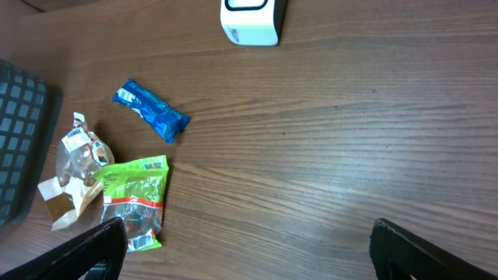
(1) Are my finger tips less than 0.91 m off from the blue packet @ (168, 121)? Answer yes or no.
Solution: yes
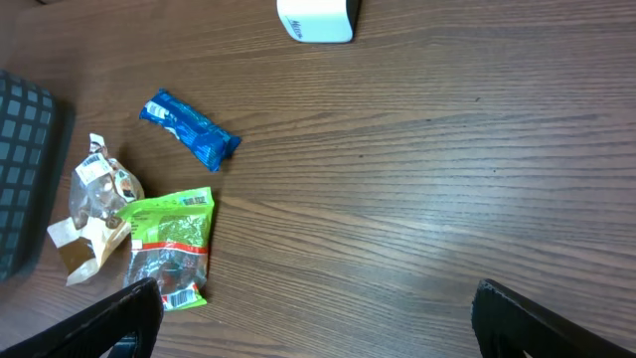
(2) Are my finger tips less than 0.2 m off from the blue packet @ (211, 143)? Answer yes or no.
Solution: no
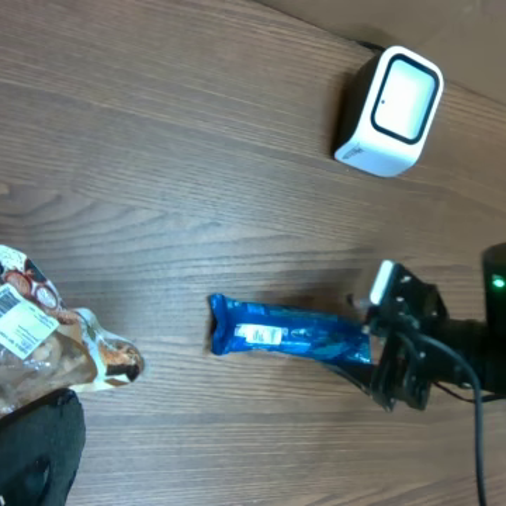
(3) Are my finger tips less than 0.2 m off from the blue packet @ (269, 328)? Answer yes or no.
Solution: no
